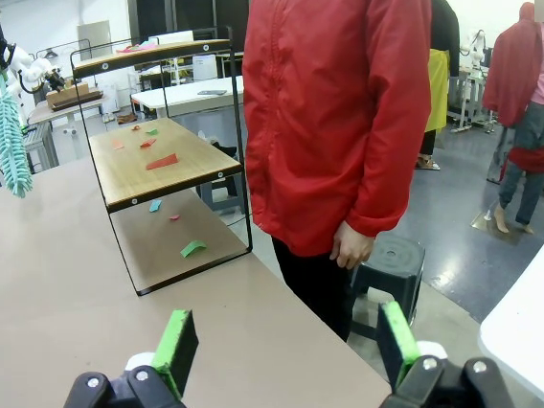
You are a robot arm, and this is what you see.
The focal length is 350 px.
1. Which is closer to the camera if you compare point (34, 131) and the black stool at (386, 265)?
The black stool at (386, 265)
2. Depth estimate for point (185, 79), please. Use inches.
~215.8 in
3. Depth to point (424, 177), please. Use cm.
~274.6 cm
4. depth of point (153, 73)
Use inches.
~199.5 in
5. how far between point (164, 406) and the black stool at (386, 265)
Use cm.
~123.9 cm
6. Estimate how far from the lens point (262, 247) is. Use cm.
~203.1 cm
